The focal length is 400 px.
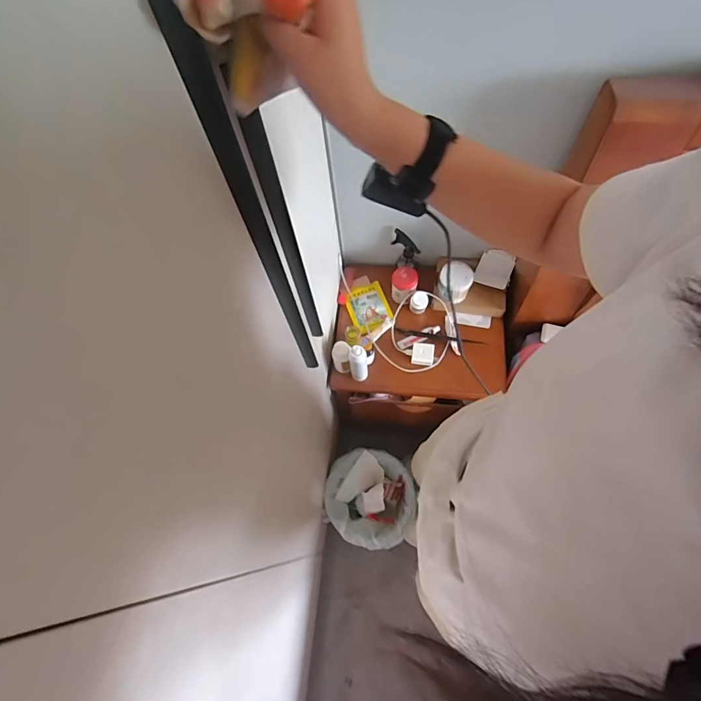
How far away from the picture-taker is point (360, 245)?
1.134 metres

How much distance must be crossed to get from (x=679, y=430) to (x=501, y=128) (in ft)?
2.545

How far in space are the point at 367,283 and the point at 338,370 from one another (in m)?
0.287

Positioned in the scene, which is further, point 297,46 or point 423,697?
point 423,697

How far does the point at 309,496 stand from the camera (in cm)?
93.8

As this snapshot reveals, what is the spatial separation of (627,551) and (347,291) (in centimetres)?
102.4

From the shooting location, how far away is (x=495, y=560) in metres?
0.252

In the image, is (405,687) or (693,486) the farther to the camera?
(405,687)

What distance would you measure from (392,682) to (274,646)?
2.069ft

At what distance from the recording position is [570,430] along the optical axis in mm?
218

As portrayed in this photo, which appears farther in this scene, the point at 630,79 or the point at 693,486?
the point at 630,79

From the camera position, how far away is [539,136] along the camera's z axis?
77.1cm

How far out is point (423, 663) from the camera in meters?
1.185

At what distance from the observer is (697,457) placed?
0.153m

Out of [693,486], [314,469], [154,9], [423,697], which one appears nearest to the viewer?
[693,486]

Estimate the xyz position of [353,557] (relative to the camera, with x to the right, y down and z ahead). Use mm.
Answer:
(12, 758, 1440)

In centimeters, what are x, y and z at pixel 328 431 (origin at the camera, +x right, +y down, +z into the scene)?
(-5.7, 21.6, 105.8)

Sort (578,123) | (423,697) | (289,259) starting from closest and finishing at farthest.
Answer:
(289,259) → (578,123) → (423,697)

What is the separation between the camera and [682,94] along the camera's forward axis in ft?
2.018

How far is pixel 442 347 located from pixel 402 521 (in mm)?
500

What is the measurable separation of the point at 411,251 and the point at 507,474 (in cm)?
88.4

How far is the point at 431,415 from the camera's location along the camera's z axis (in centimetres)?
126.1

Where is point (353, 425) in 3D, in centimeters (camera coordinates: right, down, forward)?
(1.2, 28.0, 147.9)
